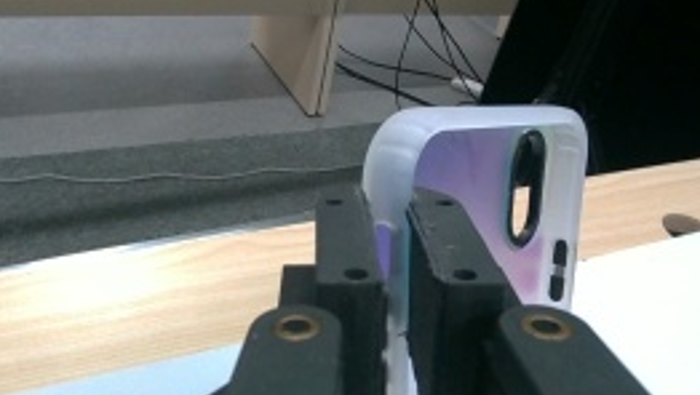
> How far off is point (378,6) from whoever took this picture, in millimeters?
1618
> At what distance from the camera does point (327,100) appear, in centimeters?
179
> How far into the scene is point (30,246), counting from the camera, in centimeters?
118
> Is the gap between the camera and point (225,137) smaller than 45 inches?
No
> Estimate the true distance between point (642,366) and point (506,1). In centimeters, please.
165
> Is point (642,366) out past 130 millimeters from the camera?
Yes
